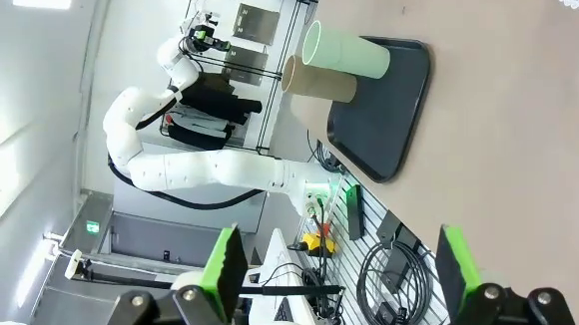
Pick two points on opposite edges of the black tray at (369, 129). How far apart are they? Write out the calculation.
Actual size: about 26.5 cm
Opposite edges: (357, 166), (398, 39)
Size in pixels = sqrt((398 - 357)^2 + (166 - 39)^2) = 133 px
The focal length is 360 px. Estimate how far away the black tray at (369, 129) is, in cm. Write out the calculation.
Distance from the camera = focal length * actual size / size in pixels = 360 * 26.5 / 133 = 71.7 cm
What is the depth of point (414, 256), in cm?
70.3
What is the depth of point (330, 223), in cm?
112.9
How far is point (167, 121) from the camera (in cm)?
417.5
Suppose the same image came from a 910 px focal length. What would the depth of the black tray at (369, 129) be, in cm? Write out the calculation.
Distance from the camera = focal length * actual size / size in pixels = 910 * 26.5 / 133 = 181.3 cm
